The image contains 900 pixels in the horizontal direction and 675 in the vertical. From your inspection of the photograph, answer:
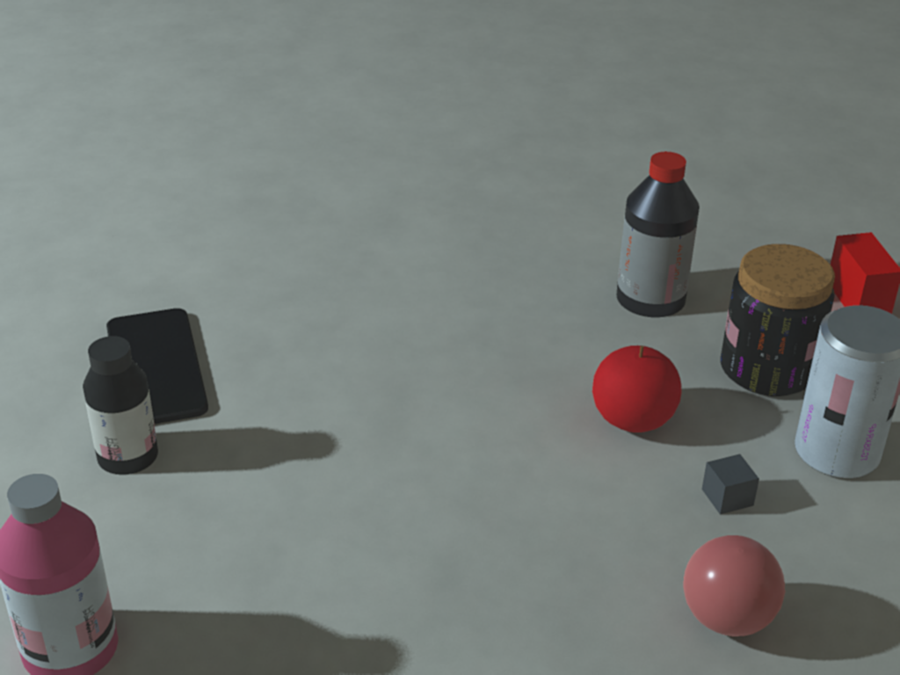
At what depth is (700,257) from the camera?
1281 mm

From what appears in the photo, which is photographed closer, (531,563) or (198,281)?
(531,563)

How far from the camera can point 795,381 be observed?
3.632 ft

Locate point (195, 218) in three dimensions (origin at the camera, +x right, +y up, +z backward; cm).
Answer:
(-24.7, 11.6, -132.4)

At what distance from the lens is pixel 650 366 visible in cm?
105.0

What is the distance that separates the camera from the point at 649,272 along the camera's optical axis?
117.8cm

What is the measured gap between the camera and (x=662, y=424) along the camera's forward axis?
3.494ft

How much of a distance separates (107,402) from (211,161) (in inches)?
18.75

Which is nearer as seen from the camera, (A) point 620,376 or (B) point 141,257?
(A) point 620,376

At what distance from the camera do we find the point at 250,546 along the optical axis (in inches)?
38.62

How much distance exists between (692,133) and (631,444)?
1.691ft

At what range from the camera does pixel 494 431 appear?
3.551 feet

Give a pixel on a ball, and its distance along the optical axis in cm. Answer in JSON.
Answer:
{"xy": [734, 585], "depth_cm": 88.0}

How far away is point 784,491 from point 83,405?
557 mm

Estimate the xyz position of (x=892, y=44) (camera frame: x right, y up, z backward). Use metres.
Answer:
(0.537, 0.355, -1.653)

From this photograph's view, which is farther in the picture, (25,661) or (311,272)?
(311,272)

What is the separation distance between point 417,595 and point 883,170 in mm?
754

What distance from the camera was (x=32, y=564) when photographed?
0.821 metres
